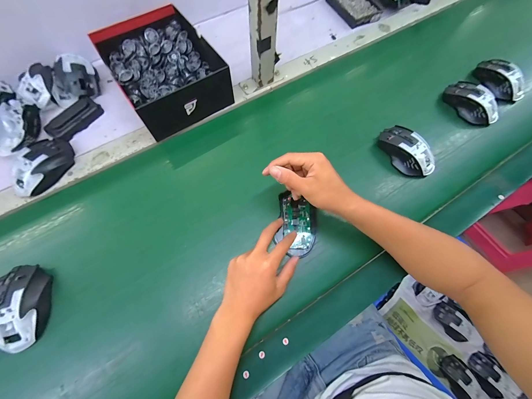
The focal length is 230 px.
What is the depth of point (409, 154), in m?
0.427
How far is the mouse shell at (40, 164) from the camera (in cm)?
42.3
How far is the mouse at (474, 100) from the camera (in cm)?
49.7
